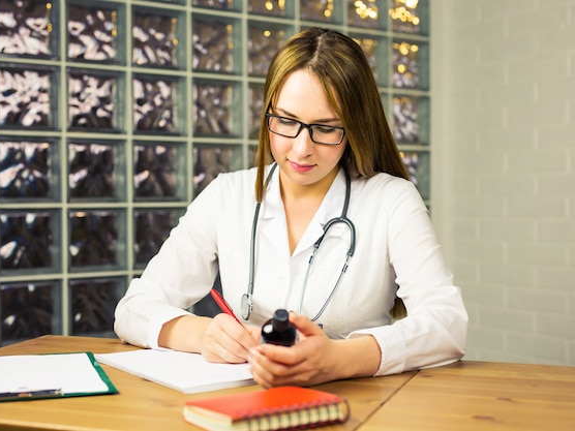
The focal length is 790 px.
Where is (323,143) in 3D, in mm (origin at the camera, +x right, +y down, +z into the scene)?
(83, -168, 1835)

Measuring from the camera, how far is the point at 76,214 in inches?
120

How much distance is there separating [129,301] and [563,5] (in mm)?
2305

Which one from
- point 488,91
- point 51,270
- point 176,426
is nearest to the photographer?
point 176,426

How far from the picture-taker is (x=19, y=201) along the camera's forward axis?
9.61 ft

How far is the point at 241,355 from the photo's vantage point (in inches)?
61.3

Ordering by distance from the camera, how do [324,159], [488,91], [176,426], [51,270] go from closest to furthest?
[176,426], [324,159], [51,270], [488,91]

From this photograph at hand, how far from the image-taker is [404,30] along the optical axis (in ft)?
12.5

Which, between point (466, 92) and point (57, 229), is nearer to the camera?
point (57, 229)

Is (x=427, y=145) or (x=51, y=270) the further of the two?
(x=427, y=145)

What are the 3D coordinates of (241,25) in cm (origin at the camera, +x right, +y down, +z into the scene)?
(-19, -80, 334)

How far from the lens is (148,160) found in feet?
10.5

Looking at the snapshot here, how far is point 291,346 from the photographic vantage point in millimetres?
1358

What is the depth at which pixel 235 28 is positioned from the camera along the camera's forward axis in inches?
133

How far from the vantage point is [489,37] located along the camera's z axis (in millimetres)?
3621

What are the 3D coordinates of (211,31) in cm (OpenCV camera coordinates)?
(-32, -77, 332)

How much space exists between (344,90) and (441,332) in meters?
0.60

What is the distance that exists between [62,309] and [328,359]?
73.6 inches

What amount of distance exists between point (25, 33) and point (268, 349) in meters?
2.04

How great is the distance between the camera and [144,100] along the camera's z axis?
3.19m

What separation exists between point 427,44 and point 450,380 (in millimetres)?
2659

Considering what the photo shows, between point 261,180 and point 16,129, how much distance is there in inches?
50.4

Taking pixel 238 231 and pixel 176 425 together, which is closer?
pixel 176 425
